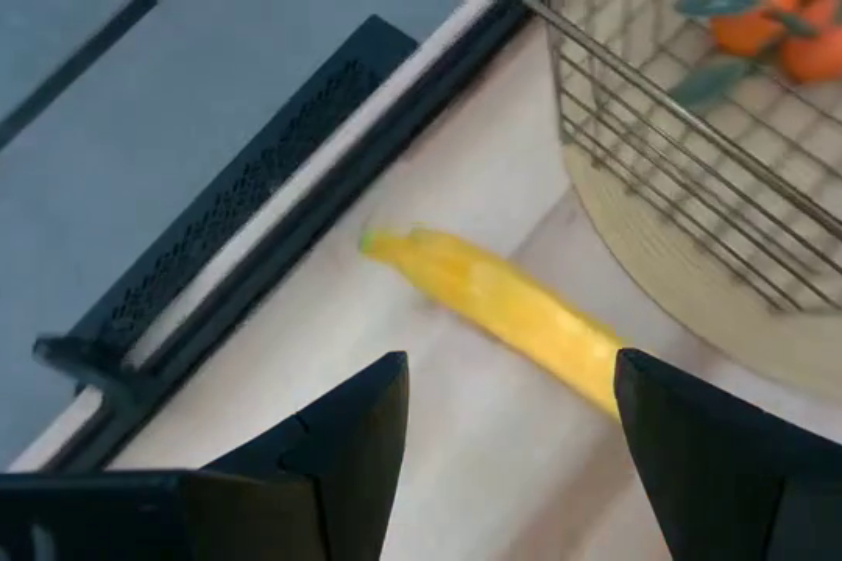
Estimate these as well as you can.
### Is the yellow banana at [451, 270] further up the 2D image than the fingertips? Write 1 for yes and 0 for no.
1

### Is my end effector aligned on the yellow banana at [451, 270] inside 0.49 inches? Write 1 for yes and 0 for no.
0

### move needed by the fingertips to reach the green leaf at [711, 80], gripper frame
Right: 5.6 inches, then up: 2.7 inches, then forward: 9.5 inches

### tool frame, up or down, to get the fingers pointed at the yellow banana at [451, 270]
Down

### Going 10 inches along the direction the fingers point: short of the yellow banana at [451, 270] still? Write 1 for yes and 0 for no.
0

